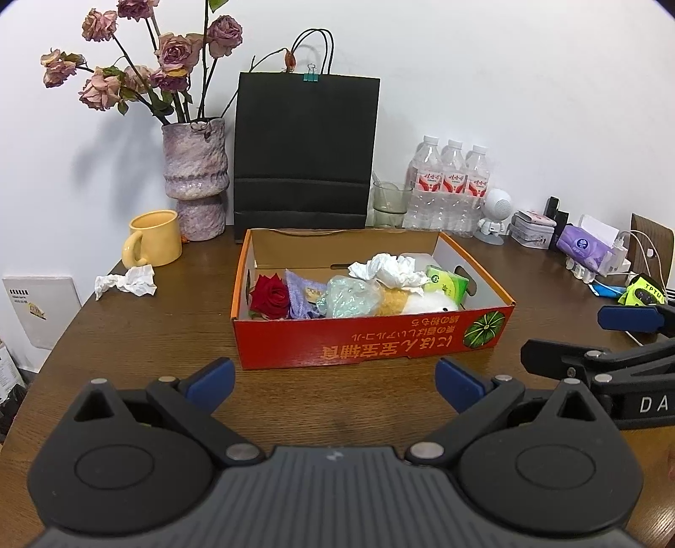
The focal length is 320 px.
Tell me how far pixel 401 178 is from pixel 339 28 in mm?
380

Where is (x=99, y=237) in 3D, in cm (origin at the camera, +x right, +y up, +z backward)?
(-63.5, 12.2, -66.7)

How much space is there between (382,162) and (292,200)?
0.239 m

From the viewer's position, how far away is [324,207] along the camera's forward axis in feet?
1.942

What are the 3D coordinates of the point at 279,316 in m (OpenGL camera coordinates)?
(-0.070, -0.042, -0.389)

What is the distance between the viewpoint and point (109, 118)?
1.711ft

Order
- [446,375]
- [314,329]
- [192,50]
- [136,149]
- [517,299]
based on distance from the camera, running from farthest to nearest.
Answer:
[136,149] → [517,299] → [192,50] → [314,329] → [446,375]

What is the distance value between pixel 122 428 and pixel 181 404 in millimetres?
21

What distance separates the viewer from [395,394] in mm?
315

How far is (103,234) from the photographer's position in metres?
0.665

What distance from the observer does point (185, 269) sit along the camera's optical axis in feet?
1.652

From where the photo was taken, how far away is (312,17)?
0.479 meters

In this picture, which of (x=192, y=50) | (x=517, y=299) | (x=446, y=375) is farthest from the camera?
(x=517, y=299)

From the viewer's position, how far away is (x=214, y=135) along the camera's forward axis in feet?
1.662

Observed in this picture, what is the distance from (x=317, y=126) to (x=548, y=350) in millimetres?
517

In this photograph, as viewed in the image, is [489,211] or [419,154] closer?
[419,154]

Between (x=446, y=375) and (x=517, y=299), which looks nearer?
(x=446, y=375)

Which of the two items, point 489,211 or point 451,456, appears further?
point 489,211

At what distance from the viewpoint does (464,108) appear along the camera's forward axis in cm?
61.0

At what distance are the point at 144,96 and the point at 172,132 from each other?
0.341ft

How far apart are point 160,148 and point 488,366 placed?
0.753 m

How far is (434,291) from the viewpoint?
39.8 cm

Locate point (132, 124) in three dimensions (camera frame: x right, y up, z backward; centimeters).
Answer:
(-46.8, 36.3, -54.5)
